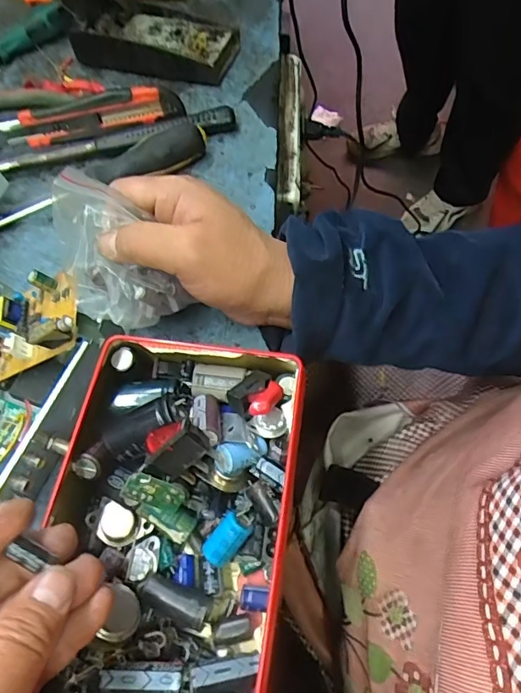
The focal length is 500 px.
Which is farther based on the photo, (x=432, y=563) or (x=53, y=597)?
(x=432, y=563)

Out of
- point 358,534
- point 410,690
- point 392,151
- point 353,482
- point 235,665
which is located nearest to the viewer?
point 235,665

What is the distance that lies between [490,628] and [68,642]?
0.170 m

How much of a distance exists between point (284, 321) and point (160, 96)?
0.851ft

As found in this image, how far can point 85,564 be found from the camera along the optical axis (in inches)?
8.57

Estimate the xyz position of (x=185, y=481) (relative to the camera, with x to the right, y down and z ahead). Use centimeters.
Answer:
(-4.1, 7.3, 27.1)

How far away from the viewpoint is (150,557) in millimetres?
269

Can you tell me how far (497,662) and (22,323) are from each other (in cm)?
32.1

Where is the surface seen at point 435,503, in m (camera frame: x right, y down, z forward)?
(0.110, 0.098, 0.312)

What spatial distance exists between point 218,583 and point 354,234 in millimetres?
235

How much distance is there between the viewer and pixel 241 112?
47.8 centimetres

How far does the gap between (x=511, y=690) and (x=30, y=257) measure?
41.1cm

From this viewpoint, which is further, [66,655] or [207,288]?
[207,288]

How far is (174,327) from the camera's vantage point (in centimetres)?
37.0

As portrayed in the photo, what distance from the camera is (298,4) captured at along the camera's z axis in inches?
52.21

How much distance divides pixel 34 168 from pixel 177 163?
13.5cm

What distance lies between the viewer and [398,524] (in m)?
0.319

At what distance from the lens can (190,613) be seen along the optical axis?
24.9 cm

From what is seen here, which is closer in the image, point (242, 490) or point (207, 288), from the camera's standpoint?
point (242, 490)

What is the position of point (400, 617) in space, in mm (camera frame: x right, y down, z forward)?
(82, 159, 292)

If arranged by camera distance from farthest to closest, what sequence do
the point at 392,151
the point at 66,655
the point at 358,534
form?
the point at 392,151 → the point at 358,534 → the point at 66,655

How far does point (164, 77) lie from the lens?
505mm

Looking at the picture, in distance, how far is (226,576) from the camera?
286 millimetres
